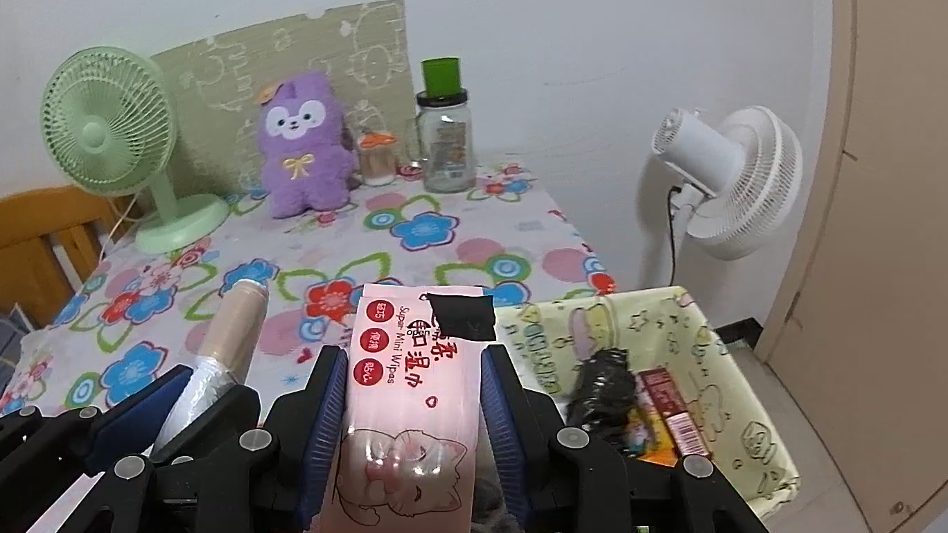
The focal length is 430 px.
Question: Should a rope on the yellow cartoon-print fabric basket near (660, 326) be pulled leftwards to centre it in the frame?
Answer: Yes

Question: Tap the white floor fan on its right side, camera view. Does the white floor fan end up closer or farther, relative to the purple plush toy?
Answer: Closer

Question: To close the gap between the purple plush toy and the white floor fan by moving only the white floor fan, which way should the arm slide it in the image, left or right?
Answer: Left

